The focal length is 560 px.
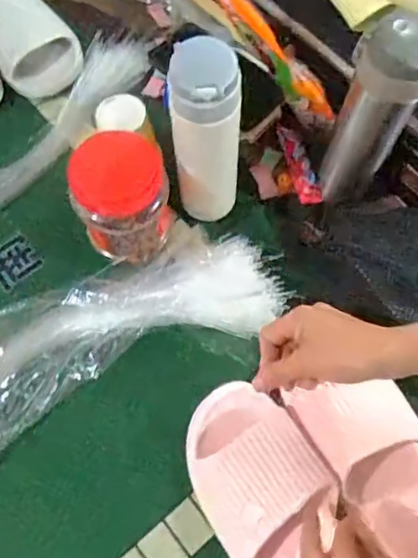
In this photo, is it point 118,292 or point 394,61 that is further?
point 118,292

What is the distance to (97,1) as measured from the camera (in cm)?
78.5

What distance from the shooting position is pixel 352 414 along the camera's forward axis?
52.2 centimetres

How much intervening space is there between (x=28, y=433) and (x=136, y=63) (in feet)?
1.552

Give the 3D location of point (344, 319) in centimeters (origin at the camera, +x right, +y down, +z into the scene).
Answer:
(11.0, 3.2, 45.7)

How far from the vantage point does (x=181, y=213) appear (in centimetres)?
65.3

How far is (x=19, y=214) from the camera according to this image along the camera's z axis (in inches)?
25.65

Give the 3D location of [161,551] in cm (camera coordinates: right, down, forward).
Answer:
(-4.3, 24.5, 52.4)

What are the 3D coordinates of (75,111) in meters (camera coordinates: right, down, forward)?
(-0.170, -0.213, 0.701)

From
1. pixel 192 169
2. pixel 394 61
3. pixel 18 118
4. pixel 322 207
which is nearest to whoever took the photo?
pixel 394 61

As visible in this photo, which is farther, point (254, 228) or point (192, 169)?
point (254, 228)

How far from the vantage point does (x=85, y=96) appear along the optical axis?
70.7 centimetres

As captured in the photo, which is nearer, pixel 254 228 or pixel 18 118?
pixel 254 228

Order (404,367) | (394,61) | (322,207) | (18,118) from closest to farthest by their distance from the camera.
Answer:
(404,367), (394,61), (322,207), (18,118)

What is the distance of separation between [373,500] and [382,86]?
14.69 inches

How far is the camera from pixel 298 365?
46.9 cm

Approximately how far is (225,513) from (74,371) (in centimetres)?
19.9

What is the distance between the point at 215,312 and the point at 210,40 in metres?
0.263

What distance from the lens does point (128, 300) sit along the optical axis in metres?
0.575

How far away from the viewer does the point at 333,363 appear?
0.450 meters

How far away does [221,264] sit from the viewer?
0.597 meters

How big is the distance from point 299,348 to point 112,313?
207 millimetres

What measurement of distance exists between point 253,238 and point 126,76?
0.942ft
